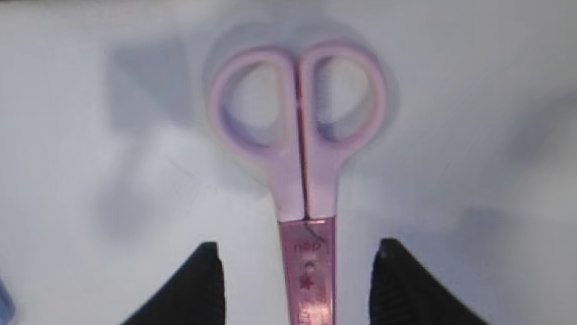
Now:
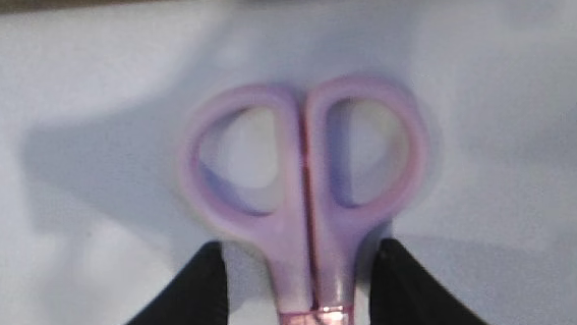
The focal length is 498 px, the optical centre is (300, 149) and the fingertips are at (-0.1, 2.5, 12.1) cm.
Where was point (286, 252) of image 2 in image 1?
[285, 175]
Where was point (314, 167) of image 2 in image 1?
[306, 110]
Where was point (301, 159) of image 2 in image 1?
[296, 104]
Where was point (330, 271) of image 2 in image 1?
[318, 190]
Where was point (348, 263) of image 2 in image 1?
[331, 184]
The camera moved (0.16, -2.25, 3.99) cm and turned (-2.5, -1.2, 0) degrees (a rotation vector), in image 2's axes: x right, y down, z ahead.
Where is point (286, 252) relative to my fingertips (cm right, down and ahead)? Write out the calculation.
Same point in image 1: (285, 175)
Lens distortion: small
Corrected for the turn = (285, 175) rotated by (2.5, 1.2, 0) degrees = (295, 153)
Shift in y = 153 - 252 = -99 px
Pixels from centre = 153 - 149 = 4 px
Depth = (focal length * move down - pixels from centre * move ahead) / shift = (498 * (-2.25) - 4 * 3.99) / (-99) = (-1120.5 - 15.96) / (-99) = -1136.46 / (-99) = 11.5 cm
Right of the camera = (x - centre x) * depth / focal length = (286 - 300) * 11.5 / 498 = -0.3 cm
Down from the camera = (y - centre y) * depth / focal length = (252 - 149) * 11.5 / 498 = 2.4 cm
Offset = (right, down, depth) - fingertips = (-0.3, 2.4, 11.5) - (-0.1, 2.5, 12.1) = (-0.2, -0.1, -0.6) cm
Between the fingers? yes
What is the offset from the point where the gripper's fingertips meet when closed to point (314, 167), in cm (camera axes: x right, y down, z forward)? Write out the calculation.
Same point in image 1: (306, 110)
Lens distortion: small
Corrected for the turn = (306, 110) rotated by (2.5, 1.2, 0) degrees = (316, 88)
Shift in y = 88 - 167 = -79 px
Pixels from centre = 88 - 149 = -61 px
Depth = (focal length * move down - pixels from centre * move ahead) / shift = (498 * (-2.25) - (-61) * 3.99) / (-79) = (-1120.5 - (-243.39)) / (-79) = -877.11 / (-79) = 11.1 cm
Right of the camera = (x - centre x) * depth / focal length = (314 - 300) * 11.1 / 498 = 0.3 cm
Down from the camera = (y - centre y) * depth / focal length = (167 - 149) * 11.1 / 498 = 0.4 cm
Offset = (right, down, depth) - fingertips = (0.3, 0.4, 11.1) - (-0.1, 2.5, 12.1) = (0.4, -2.1, -1.0) cm
Between the fingers? no
